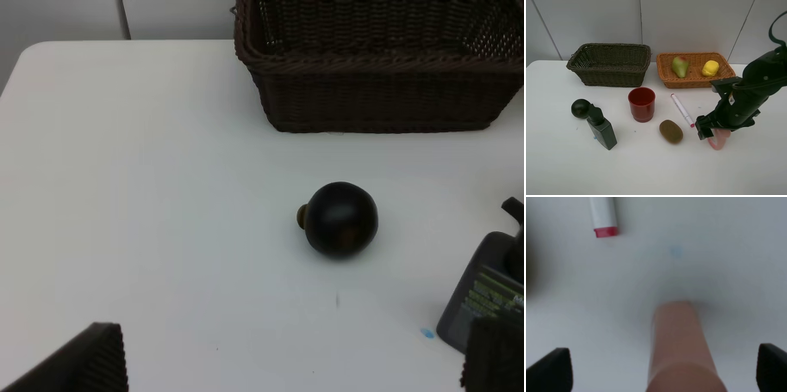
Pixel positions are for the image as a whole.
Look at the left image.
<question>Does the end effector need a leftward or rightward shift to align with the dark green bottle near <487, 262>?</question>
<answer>Right.</answer>
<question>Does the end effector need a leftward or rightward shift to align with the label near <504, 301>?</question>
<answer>Right.</answer>
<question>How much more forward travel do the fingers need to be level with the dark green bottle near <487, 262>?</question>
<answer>Approx. 6.3 inches.</answer>
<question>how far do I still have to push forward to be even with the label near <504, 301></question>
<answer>Approx. 6.0 inches.</answer>
